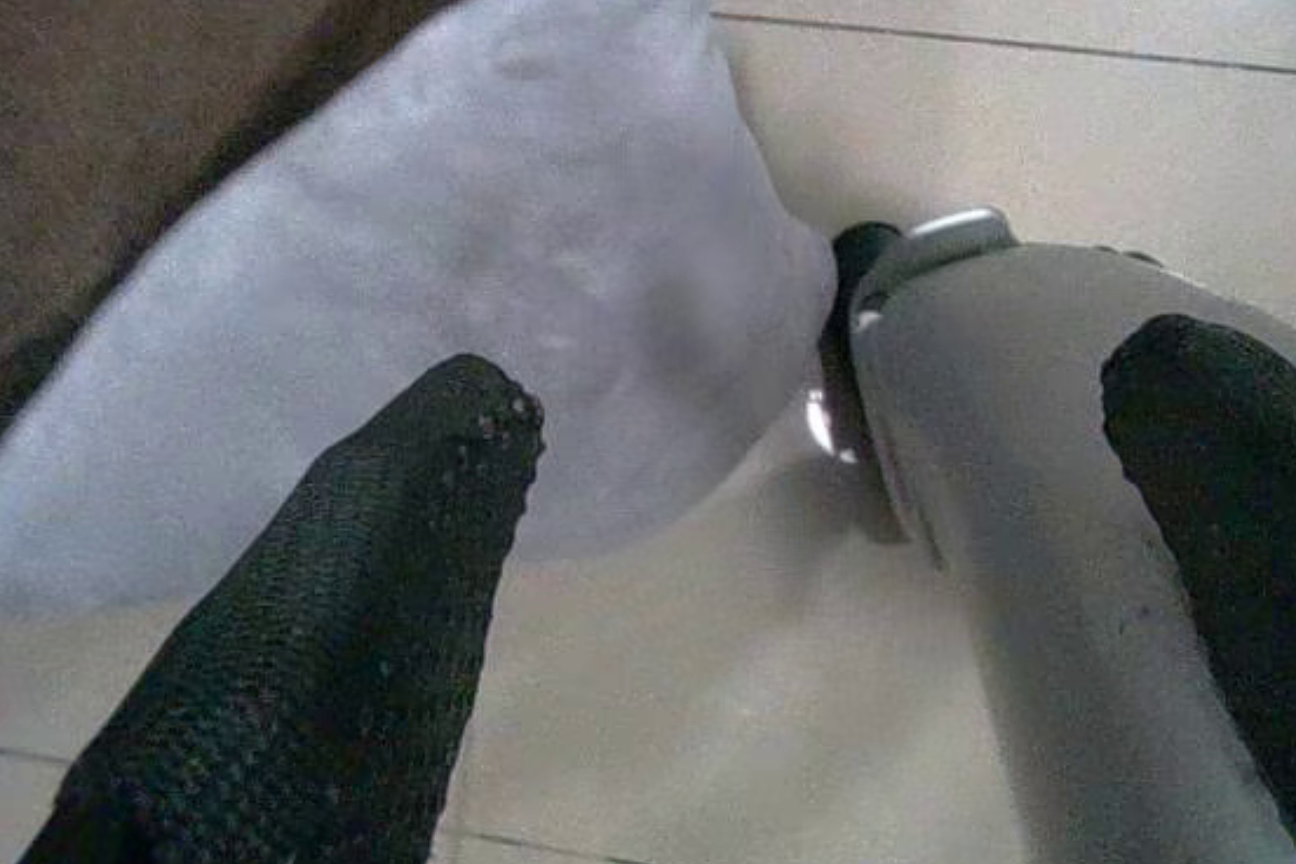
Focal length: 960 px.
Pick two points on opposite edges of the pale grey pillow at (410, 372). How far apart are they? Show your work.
Actual span ≈ 25.1 cm
Opposite edges: (87, 608), (747, 127)
Span in the image = √((747 − 87)² + (608 − 127)²) = 817 px
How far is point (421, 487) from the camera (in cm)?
7.8
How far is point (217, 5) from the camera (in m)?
0.265
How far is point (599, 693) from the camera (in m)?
0.655
